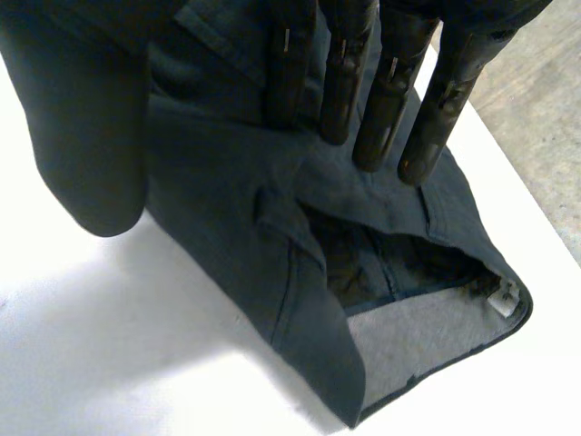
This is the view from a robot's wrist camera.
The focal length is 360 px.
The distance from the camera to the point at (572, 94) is 51.9 cm.
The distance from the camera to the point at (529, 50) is 55.8 cm.
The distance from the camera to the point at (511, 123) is 57.9 cm.
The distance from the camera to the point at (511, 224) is 41.3 cm.
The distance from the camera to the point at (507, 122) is 58.3 cm.
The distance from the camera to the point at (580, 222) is 51.3 cm.
